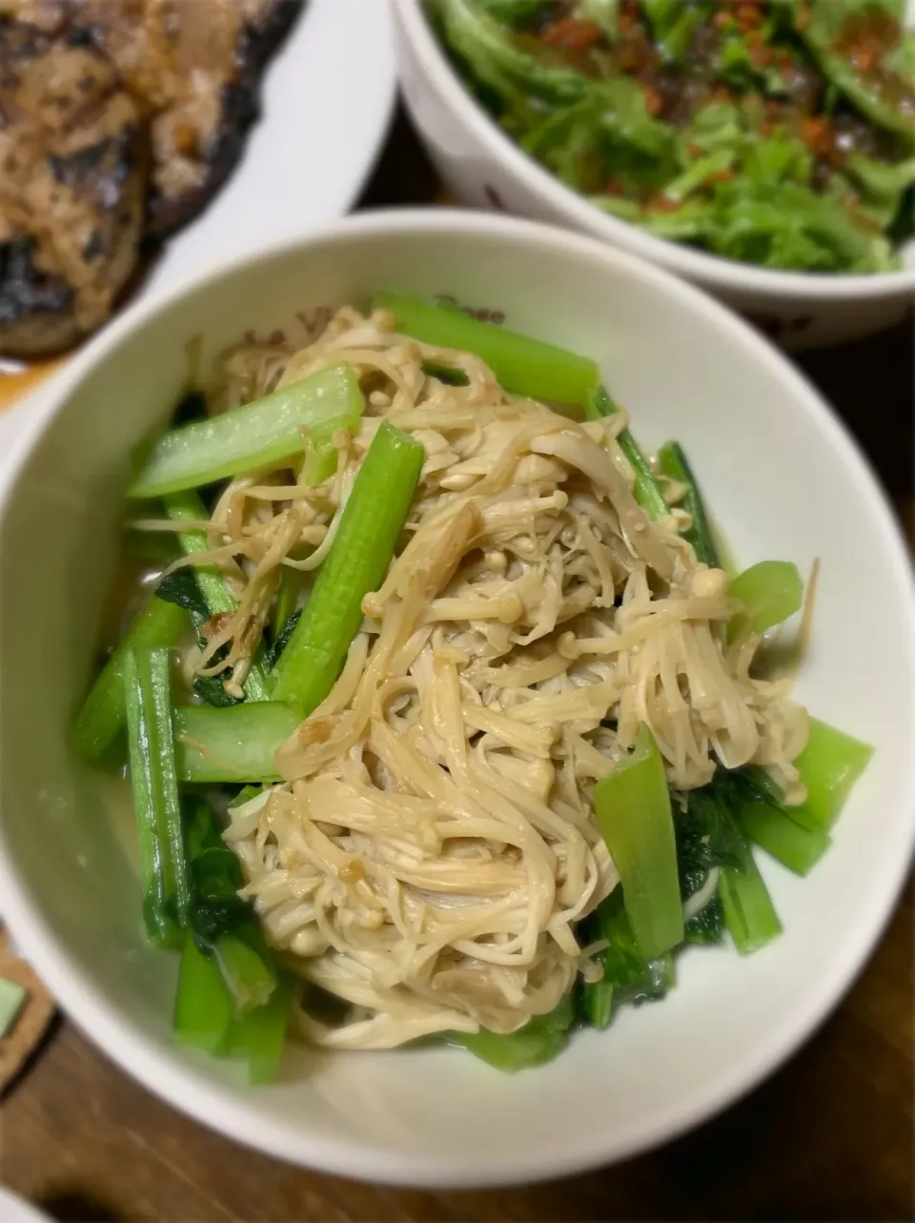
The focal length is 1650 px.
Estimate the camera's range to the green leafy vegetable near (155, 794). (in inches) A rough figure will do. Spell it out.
ten inches
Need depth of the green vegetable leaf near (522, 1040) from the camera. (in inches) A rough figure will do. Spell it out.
ten inches
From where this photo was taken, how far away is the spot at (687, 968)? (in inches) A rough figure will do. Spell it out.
eleven inches
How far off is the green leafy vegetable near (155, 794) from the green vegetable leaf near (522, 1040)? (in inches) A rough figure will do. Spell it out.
three inches
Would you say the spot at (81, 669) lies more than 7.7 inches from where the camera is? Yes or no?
yes
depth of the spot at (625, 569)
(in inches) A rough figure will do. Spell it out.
eleven inches
